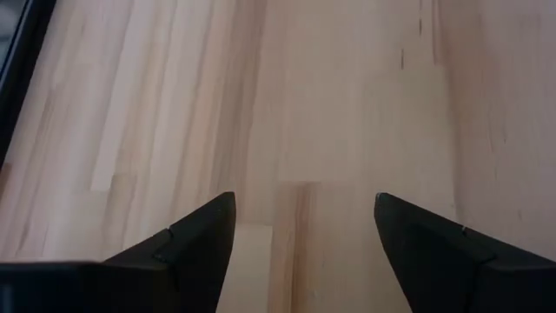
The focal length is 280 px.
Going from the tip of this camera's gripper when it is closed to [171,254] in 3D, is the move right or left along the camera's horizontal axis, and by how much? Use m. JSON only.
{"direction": "left", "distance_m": 0.034}

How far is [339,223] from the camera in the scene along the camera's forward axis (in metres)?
0.150

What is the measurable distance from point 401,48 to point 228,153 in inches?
4.89

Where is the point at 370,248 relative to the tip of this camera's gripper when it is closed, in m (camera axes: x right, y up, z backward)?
(0.035, -0.026, -0.031)

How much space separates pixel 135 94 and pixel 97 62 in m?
0.074

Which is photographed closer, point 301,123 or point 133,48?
point 301,123

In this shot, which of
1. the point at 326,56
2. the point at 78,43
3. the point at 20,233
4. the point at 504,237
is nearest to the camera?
the point at 504,237

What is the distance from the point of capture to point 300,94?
17.9 centimetres

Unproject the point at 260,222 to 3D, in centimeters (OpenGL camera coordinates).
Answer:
(-1.2, -3.7, -16.5)

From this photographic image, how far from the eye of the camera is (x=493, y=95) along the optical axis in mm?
140

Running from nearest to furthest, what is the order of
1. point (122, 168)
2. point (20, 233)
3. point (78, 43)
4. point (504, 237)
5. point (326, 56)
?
point (504, 237)
point (326, 56)
point (122, 168)
point (20, 233)
point (78, 43)

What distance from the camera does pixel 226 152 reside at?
18.7 centimetres

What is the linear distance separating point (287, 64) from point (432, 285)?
155 millimetres

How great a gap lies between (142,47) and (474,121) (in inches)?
10.24

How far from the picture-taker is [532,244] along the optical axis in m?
0.119

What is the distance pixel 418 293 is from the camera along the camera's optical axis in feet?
0.264

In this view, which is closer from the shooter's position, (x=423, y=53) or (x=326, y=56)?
(x=423, y=53)

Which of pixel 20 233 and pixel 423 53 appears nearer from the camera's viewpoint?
pixel 423 53

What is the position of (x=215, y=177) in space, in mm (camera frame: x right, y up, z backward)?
(-43, -12, -185)

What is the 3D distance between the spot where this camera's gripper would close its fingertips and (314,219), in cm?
4.8

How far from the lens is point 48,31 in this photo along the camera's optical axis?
0.318 meters

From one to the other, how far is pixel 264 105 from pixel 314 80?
3.6 cm

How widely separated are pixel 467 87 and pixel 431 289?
116 millimetres

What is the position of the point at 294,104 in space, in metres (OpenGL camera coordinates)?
(0.010, 0.034, -0.179)

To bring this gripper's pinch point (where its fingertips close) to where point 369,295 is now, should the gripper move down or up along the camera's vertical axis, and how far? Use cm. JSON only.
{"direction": "down", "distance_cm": 4.7}

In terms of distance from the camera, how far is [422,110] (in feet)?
0.492

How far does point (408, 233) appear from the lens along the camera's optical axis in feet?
0.275
